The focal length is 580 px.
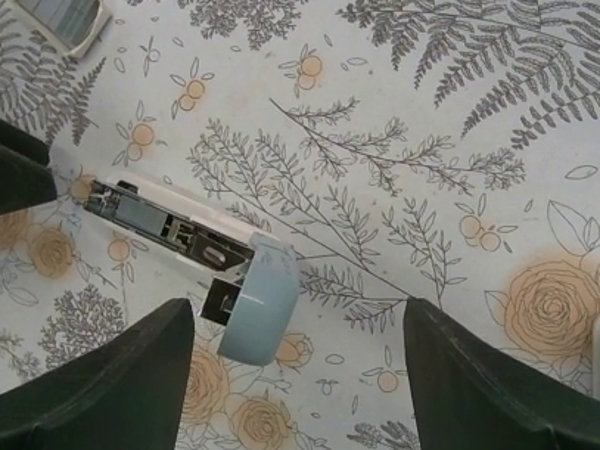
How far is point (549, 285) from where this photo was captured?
238 millimetres

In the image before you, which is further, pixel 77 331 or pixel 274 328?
pixel 77 331

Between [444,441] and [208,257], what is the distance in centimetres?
16.1

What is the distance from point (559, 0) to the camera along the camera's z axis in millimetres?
244

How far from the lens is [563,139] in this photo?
0.24 metres

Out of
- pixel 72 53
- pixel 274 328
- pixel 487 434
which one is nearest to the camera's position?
pixel 487 434

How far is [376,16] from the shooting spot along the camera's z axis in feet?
0.88

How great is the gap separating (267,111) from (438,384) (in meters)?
0.20

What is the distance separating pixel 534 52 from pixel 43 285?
0.27 metres

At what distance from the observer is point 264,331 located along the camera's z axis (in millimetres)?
158

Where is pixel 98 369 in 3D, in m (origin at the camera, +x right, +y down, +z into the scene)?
(-0.033, 0.024, 0.095)

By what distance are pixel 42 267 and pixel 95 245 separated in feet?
0.12

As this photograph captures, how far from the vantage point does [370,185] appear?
263 millimetres

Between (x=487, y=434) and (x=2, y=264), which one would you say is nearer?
(x=487, y=434)

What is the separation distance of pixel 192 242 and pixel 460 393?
17.9 cm

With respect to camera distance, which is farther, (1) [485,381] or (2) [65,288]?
(2) [65,288]

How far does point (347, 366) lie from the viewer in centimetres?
26.1

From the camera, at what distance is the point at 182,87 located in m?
0.29

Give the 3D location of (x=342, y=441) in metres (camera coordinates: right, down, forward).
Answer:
(0.019, 0.098, 0.259)

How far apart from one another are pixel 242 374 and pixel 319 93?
13.8 cm

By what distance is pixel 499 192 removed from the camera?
24.6 centimetres

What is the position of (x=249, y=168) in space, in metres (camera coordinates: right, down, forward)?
(-0.024, -0.027, 0.281)

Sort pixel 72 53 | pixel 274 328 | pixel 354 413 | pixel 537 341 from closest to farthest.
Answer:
pixel 274 328 → pixel 537 341 → pixel 354 413 → pixel 72 53
